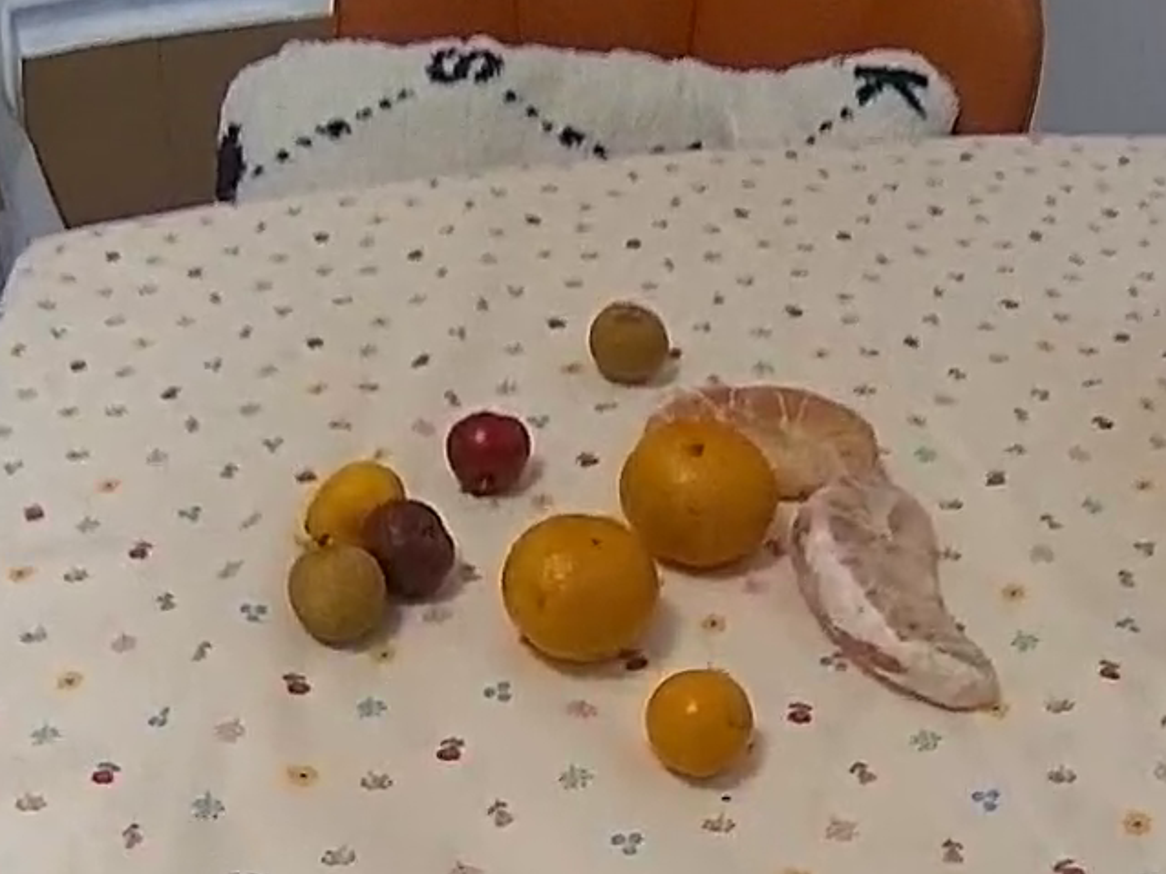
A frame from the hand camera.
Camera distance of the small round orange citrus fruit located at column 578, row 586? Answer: 33.3 centimetres.
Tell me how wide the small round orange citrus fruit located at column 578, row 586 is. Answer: 3.9 centimetres.
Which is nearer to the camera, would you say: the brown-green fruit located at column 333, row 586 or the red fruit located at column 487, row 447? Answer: The brown-green fruit.
